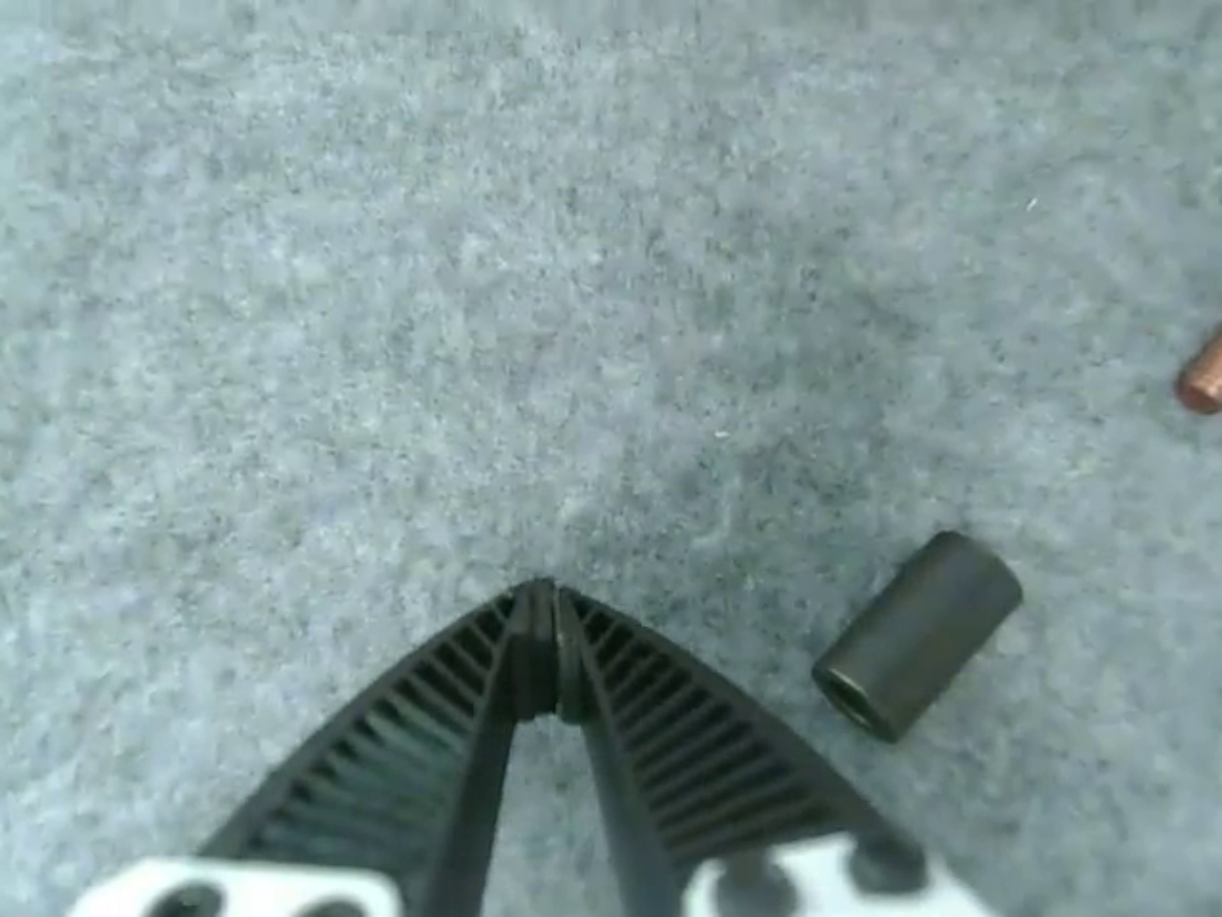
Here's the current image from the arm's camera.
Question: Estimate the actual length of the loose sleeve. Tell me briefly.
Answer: About 4 centimetres, I think.

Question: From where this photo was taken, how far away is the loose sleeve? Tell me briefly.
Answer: Its depth is about 14 centimetres.

